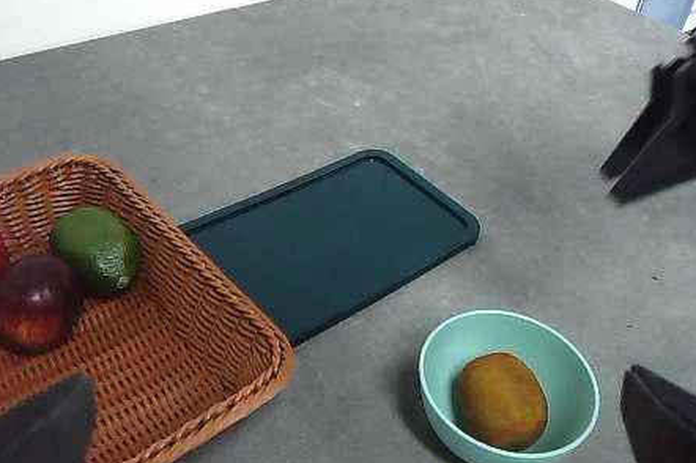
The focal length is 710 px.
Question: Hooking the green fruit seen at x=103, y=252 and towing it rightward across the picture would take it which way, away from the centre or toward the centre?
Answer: toward the centre

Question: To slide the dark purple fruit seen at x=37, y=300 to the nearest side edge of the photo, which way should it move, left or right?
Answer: left

